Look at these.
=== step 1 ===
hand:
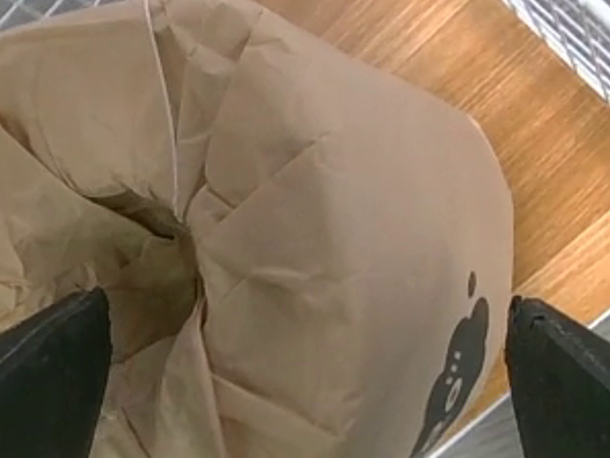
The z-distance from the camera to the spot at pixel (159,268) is 6.0 in.
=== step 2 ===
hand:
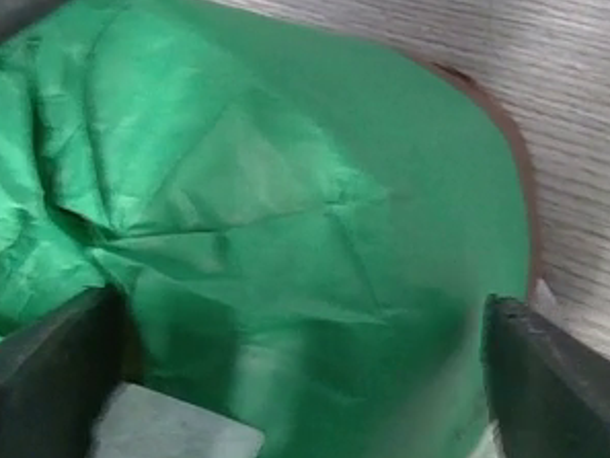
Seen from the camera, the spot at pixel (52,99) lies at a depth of 5.2 in.
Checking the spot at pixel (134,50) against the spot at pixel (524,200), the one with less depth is the spot at pixel (134,50).
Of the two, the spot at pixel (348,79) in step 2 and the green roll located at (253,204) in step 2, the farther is the spot at pixel (348,79) in step 2.
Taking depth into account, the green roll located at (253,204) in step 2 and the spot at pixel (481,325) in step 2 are 2.1 in apart.
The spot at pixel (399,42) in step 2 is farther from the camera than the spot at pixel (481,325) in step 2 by 2.9 in.
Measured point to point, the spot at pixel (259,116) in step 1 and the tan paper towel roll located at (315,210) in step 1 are 0.7 in apart.
